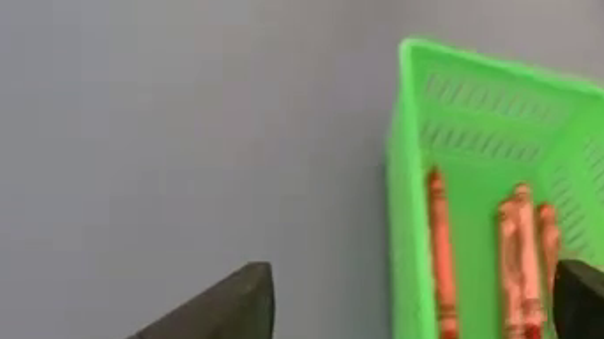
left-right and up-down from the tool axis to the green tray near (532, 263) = 67 millimetres to the right, 63 millimetres down
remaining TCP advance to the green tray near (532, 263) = 139 millimetres
